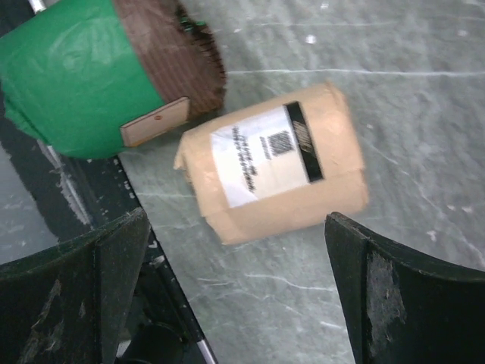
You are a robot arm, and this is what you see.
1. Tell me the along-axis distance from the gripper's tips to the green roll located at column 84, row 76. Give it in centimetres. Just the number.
9.5
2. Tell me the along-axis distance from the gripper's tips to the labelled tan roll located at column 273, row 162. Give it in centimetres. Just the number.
5.5
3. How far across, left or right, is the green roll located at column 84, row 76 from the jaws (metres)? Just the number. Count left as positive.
0.106
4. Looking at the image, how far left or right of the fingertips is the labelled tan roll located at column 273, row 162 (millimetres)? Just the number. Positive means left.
-20
